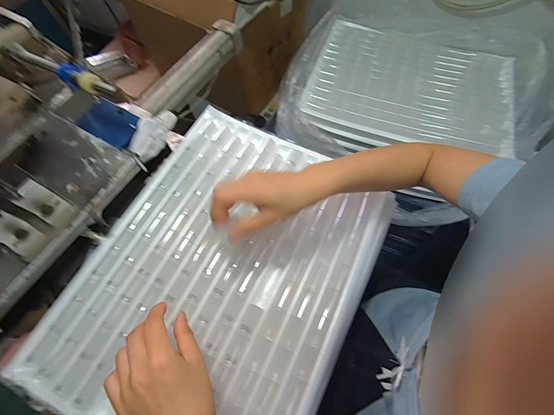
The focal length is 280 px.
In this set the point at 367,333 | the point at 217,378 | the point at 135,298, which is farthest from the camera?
the point at 367,333

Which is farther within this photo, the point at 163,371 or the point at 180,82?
the point at 180,82

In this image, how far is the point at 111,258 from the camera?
39.0 cm

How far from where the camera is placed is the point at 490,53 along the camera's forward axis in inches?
27.28

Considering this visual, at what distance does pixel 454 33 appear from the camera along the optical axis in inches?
27.69

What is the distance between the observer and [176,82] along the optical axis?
1.657 feet

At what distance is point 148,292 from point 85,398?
0.411 ft

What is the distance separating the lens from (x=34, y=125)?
12.66 inches

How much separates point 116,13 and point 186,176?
1.198 meters

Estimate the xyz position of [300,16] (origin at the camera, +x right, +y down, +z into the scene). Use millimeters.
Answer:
(73, -598, 884)

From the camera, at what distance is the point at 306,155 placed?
476 mm

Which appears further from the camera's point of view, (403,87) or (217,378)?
(403,87)

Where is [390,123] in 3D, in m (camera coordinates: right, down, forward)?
(0.249, -0.186, 0.619)

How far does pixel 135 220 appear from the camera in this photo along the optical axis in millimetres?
414

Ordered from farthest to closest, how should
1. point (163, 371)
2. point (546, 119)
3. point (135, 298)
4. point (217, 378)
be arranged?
point (546, 119), point (135, 298), point (217, 378), point (163, 371)

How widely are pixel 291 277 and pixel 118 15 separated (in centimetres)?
140.3

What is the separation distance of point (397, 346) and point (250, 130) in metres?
0.404

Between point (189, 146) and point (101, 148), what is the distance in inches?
4.89

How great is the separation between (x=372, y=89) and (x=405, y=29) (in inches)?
8.78

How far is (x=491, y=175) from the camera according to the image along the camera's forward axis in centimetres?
28.0

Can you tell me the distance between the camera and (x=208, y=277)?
0.381 m

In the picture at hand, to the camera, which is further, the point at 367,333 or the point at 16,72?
the point at 16,72

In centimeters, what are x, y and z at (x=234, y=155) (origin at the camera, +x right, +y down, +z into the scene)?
(-7.1, -8.7, 47.0)
